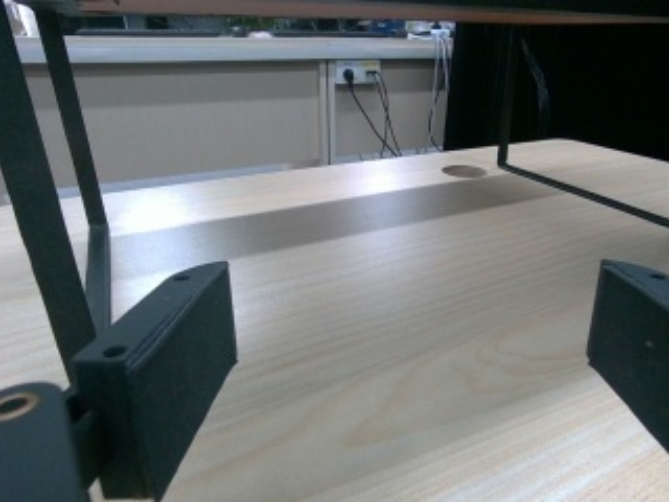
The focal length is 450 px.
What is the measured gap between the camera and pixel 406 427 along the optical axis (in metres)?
0.151

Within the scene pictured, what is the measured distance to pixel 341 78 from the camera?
139.6cm

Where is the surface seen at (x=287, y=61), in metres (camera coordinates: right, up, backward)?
(-0.133, 0.548, -1.322)

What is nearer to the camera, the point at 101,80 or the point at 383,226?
the point at 383,226

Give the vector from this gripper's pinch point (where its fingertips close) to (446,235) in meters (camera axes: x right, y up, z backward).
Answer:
(0.057, 0.017, -0.197)

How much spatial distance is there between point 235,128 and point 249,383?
1.268 metres

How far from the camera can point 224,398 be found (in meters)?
0.166

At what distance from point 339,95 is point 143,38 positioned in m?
0.571

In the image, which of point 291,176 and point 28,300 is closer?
point 28,300

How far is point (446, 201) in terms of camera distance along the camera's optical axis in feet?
1.225

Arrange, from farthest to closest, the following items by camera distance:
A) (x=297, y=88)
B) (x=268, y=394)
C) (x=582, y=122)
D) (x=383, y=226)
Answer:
1. (x=297, y=88)
2. (x=582, y=122)
3. (x=383, y=226)
4. (x=268, y=394)

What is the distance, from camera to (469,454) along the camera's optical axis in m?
0.140

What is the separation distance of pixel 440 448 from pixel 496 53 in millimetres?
1360

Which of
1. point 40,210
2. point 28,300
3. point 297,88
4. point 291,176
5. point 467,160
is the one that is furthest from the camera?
point 297,88

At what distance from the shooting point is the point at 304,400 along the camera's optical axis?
0.164 m

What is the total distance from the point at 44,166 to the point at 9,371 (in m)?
0.089

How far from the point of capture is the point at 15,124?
135mm

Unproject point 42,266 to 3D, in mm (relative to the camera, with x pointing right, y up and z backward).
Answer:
(-92, -5, -152)

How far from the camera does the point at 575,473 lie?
13.2 cm

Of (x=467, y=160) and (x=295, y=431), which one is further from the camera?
(x=467, y=160)

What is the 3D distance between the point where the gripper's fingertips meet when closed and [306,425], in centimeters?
7.4

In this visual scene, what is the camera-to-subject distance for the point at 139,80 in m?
1.212

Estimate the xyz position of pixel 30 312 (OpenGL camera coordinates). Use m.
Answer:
(-0.139, -0.028, -0.220)

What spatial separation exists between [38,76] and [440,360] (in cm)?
132.9

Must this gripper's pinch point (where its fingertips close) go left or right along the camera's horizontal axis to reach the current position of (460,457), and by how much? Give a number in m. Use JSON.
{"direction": "right", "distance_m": 0.019}

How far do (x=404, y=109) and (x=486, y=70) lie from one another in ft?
1.056

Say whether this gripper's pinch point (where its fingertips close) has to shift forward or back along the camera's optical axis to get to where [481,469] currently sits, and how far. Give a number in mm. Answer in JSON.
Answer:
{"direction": "forward", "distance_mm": 24}
